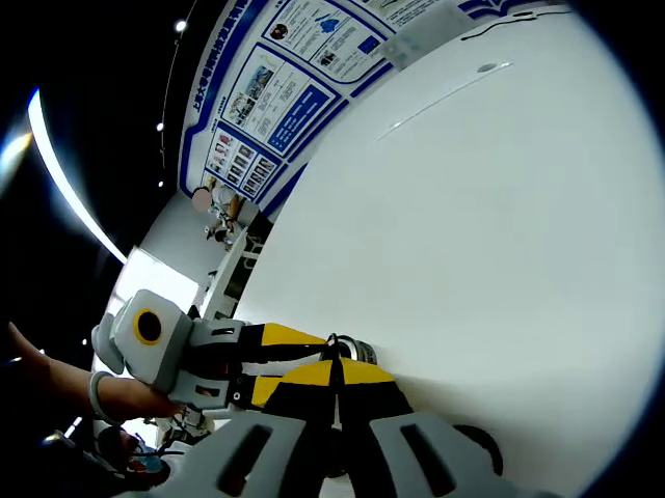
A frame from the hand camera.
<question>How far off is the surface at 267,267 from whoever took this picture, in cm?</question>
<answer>48 cm.</answer>
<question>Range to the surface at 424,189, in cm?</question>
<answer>19 cm.</answer>
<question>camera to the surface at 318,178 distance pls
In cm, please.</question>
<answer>54 cm.</answer>
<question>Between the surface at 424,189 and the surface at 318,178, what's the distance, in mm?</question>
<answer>406 mm.</answer>
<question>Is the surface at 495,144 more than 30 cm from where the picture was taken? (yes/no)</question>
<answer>No.</answer>
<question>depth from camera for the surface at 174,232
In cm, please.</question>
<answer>342 cm.</answer>
